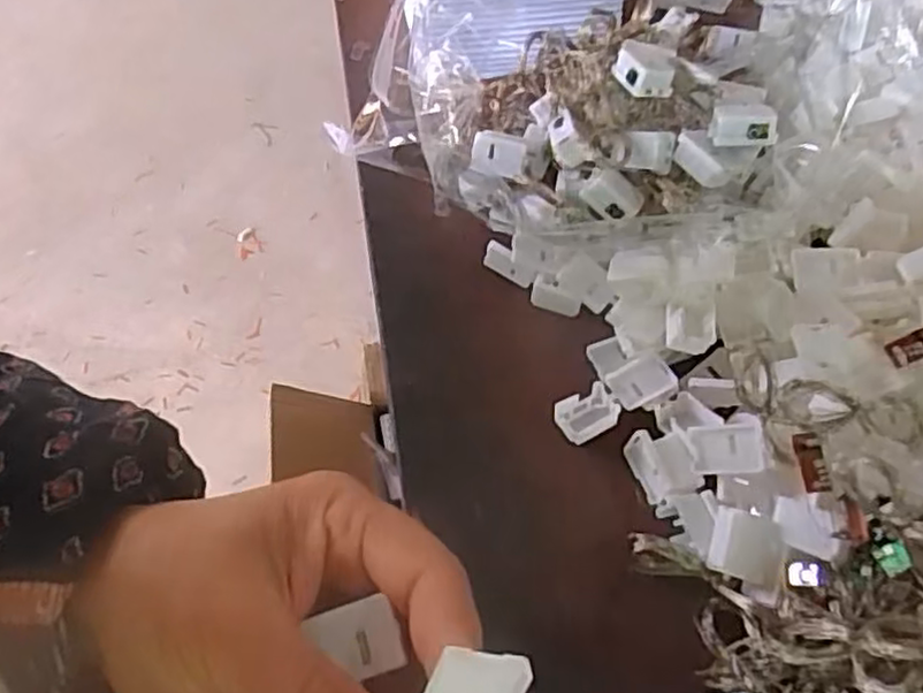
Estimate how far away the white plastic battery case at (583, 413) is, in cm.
35.0
